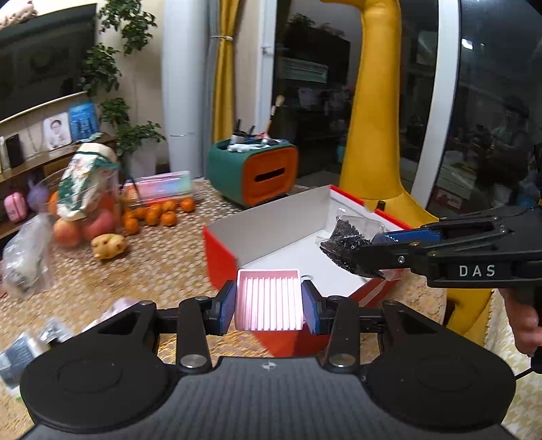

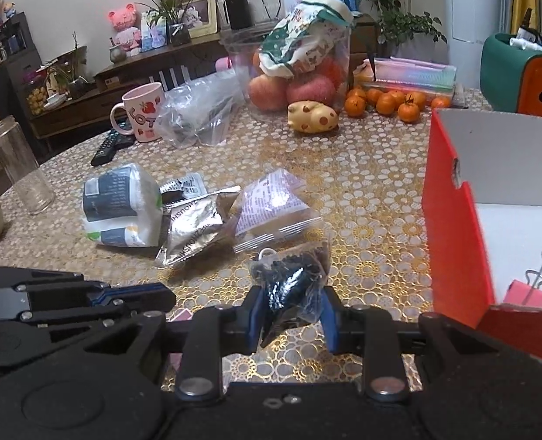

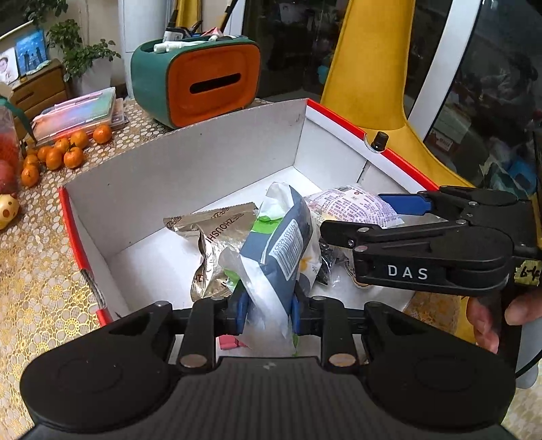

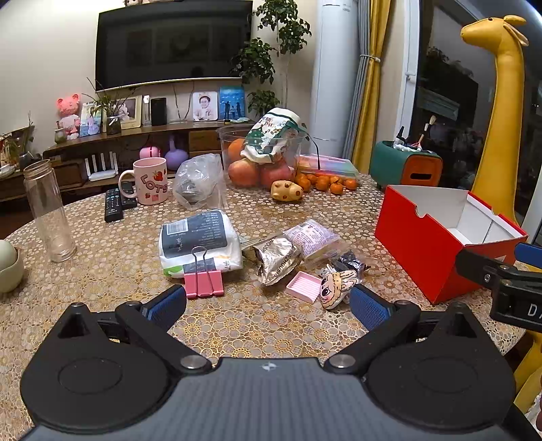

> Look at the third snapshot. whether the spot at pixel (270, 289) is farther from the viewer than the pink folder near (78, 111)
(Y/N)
N.
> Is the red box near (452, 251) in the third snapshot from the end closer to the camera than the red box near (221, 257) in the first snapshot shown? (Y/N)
Y.
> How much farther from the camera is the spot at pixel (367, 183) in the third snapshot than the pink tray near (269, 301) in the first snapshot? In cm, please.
12.4 cm.
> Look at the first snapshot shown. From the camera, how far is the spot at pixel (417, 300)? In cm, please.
37.6 cm.
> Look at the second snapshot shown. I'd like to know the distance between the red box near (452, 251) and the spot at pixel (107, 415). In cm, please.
20.0 cm.
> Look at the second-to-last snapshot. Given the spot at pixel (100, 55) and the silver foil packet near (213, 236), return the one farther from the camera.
The spot at pixel (100, 55).
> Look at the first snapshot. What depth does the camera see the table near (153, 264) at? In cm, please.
43.1 cm.
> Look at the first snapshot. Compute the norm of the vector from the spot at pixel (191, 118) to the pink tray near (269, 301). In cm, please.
165.9 cm.
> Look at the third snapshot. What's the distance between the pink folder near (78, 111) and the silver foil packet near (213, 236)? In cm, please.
38.4 cm.
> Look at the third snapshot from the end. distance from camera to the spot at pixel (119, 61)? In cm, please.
176.3 cm.
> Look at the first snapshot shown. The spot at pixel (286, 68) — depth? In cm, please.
159.5 cm.
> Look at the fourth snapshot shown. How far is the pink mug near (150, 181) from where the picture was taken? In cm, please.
51.6 cm.
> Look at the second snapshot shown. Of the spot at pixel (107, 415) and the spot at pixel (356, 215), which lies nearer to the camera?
The spot at pixel (107, 415).
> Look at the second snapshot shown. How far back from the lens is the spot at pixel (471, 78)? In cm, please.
128.9 cm.
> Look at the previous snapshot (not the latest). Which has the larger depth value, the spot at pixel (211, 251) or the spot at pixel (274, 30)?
The spot at pixel (274, 30).
